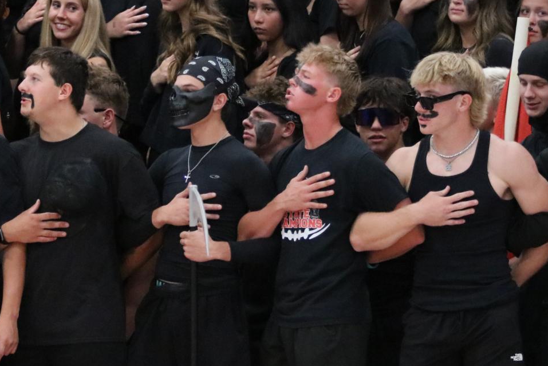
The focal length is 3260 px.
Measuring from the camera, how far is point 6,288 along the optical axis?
40.8ft

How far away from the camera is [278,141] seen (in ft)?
45.3

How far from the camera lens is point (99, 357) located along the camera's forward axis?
1243cm

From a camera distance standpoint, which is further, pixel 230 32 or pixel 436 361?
pixel 230 32

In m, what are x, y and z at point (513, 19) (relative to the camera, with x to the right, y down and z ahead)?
(1.18, -0.80, 16.02)

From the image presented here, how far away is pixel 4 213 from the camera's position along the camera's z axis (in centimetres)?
1245

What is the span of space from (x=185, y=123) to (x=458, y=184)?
3.77ft

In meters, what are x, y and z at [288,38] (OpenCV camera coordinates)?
(0.07, -0.66, 14.96)

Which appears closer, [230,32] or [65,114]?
[65,114]

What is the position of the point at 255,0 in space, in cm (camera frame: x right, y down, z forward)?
(-9, -84, 1491)

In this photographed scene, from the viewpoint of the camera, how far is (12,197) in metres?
12.5

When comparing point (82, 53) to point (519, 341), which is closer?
point (519, 341)

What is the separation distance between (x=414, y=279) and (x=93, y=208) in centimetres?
126

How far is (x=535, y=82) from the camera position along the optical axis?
13.3m

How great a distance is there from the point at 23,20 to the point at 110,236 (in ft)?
12.5

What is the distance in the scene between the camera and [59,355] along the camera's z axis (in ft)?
40.9

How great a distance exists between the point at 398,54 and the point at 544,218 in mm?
2787

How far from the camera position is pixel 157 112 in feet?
49.3

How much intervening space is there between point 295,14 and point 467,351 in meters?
3.22

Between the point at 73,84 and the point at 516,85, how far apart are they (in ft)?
6.57

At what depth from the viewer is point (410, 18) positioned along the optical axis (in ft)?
51.7
